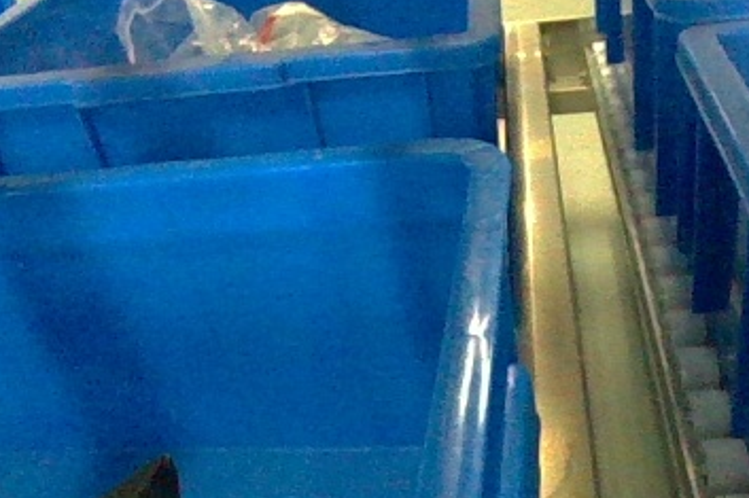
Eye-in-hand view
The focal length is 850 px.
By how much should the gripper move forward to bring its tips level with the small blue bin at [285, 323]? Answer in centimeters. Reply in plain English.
The fingertips would draw even with the small blue bin at [285, 323] after a forward move of 24.2cm.
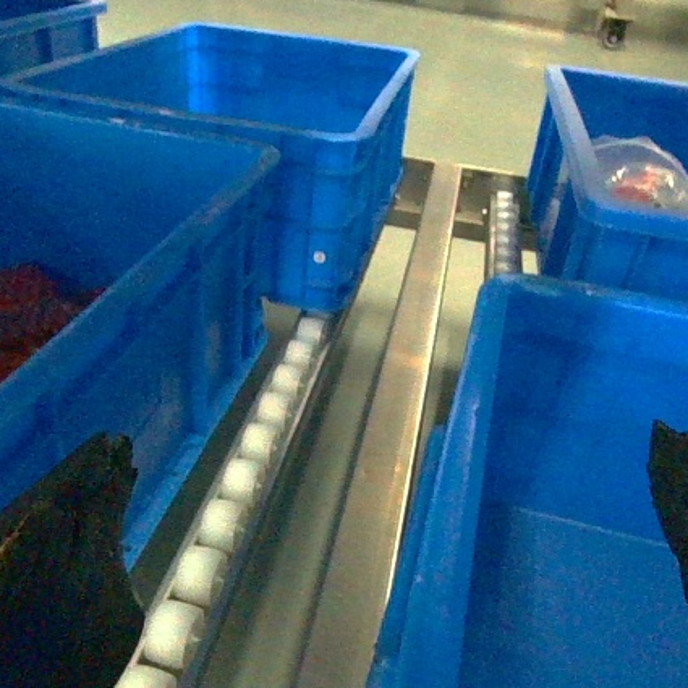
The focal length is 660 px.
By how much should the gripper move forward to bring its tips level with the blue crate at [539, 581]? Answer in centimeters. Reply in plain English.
The fingertips would draw even with the blue crate at [539, 581] after a forward move of 16.7cm.
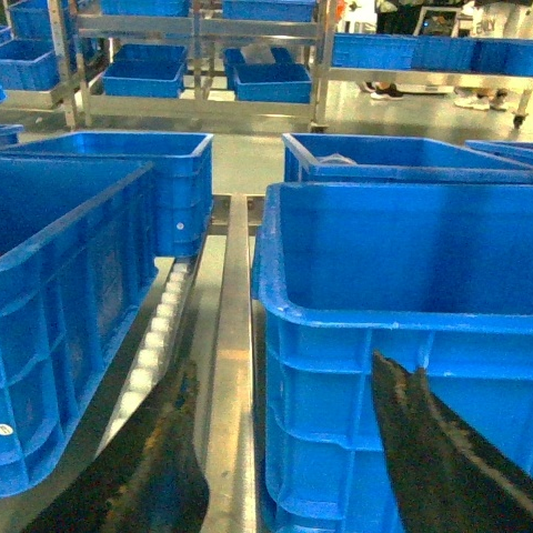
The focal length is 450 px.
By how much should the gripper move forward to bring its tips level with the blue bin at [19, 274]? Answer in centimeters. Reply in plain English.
The fingertips would draw even with the blue bin at [19, 274] after a forward move of 15.5cm.
